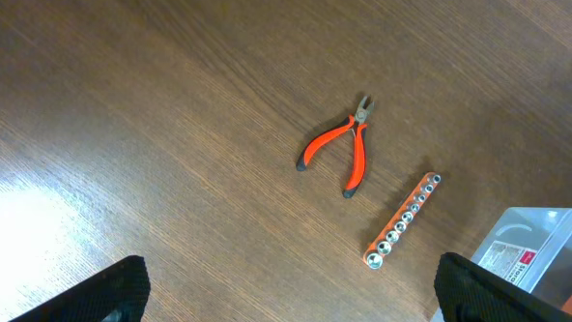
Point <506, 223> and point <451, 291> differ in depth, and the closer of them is point <451, 291>.
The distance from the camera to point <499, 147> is 34.4 centimetres.
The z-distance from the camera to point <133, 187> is 34.4 centimetres.
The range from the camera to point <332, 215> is 34.0 centimetres.
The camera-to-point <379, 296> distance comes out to 33.4 centimetres.
